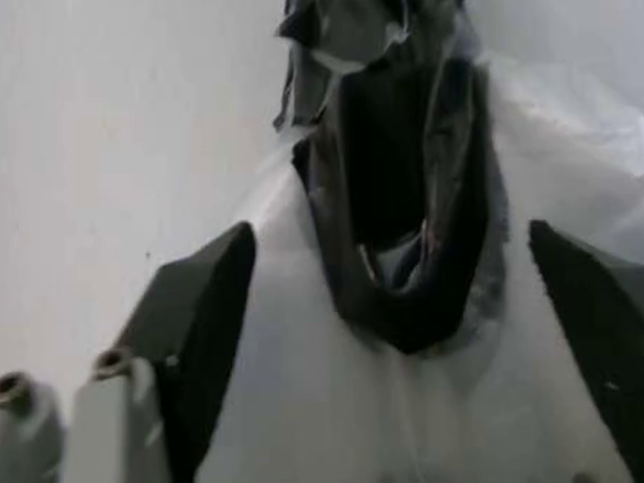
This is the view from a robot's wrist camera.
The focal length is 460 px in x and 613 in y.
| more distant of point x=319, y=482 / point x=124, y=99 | Point x=124, y=99. |
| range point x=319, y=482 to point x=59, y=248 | 6.8 inches. |
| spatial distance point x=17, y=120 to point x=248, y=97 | 5.6 inches. |
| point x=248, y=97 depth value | 7.8 inches. |
